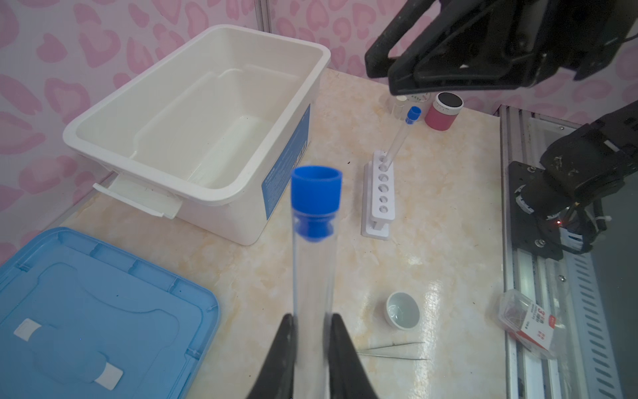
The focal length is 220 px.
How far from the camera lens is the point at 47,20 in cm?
32.2

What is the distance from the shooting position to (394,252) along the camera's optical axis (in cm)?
37.1

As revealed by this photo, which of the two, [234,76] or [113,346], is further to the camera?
[234,76]

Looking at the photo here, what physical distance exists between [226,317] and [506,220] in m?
0.500

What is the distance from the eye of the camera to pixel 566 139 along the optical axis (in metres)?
0.331

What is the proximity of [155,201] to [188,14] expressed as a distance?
481mm

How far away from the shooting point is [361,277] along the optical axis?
348mm

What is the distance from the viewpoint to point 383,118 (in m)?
0.558

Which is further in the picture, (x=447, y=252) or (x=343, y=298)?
(x=447, y=252)

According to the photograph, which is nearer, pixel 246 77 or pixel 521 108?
pixel 246 77

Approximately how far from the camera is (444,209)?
41.9 cm

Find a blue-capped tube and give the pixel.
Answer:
(313, 273)

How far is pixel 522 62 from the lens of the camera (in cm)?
12.2

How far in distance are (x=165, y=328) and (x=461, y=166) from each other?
0.595m

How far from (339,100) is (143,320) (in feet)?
1.900

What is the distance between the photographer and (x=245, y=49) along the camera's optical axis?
42.7 centimetres

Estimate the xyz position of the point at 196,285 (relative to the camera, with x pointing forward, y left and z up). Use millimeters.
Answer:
(321, 163, -117)

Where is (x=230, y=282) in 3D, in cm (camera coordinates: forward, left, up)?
(33.9, 12.1, -11.9)
